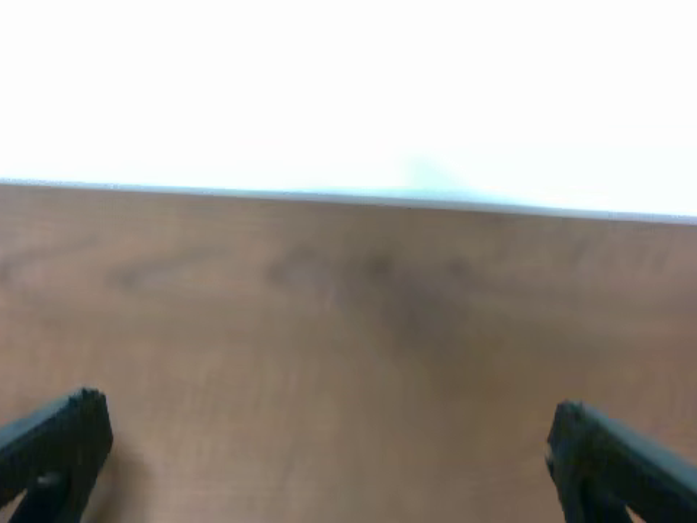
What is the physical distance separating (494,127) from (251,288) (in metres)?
0.246

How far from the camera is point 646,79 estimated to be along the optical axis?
34.8cm

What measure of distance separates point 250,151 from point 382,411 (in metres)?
0.243

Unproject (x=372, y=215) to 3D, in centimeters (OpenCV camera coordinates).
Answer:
(2.3, -4.5, 46.5)

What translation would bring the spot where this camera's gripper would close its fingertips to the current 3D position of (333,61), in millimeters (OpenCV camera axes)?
(-6, -173, 231)

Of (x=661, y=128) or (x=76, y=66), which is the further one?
(x=661, y=128)

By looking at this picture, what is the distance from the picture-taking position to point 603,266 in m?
0.459

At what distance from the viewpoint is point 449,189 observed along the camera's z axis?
460 millimetres

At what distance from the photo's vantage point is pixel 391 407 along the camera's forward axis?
37.7 centimetres

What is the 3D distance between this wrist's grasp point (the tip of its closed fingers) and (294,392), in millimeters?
291

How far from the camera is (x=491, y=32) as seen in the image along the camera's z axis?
1.019 ft

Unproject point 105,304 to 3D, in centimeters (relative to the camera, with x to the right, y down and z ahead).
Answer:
(-21.1, 3.7, 39.7)

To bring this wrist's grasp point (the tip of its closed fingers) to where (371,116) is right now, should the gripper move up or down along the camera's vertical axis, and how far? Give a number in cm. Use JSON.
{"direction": "up", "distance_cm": 14.9}

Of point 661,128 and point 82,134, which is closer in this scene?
point 82,134

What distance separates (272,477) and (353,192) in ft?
0.864

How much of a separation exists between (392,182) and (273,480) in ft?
0.905

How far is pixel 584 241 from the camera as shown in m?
0.472

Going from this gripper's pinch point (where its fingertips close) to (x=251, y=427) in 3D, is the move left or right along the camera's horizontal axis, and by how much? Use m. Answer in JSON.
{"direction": "left", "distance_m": 0.070}

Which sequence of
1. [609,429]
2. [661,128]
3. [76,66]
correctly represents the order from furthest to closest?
[661,128]
[76,66]
[609,429]

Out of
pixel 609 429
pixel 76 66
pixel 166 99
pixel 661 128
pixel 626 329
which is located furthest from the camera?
pixel 626 329

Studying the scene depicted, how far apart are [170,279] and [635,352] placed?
1.352 feet

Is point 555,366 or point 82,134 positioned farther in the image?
point 555,366

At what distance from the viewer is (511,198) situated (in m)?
0.473

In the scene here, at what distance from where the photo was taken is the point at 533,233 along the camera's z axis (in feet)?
1.546

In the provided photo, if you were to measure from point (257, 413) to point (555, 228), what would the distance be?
334 millimetres

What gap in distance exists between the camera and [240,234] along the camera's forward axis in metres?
0.442

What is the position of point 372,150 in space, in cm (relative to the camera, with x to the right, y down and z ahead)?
(2.0, -9.6, 40.8)
